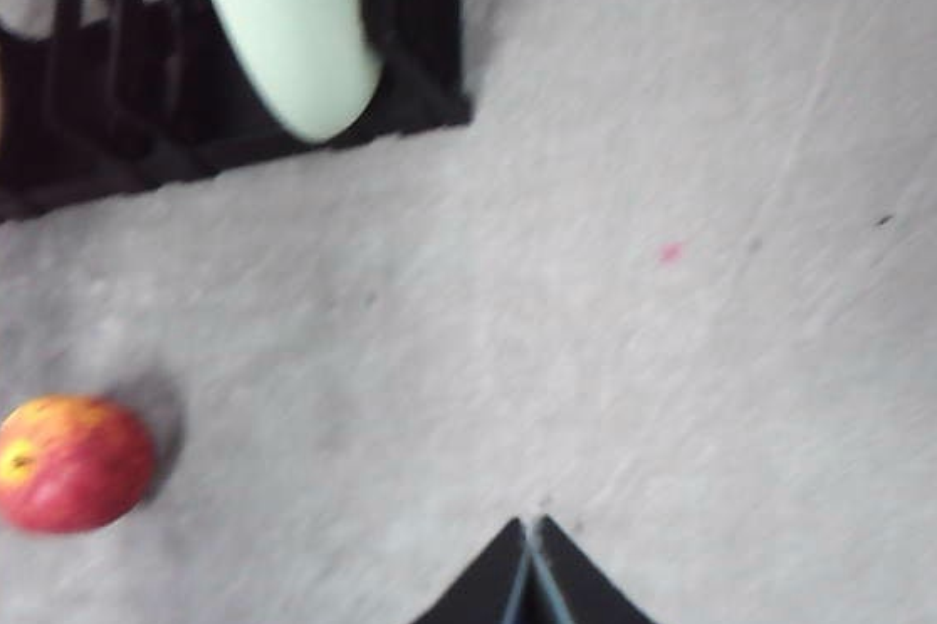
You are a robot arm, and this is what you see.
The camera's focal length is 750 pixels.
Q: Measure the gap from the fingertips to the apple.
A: 34.1 cm
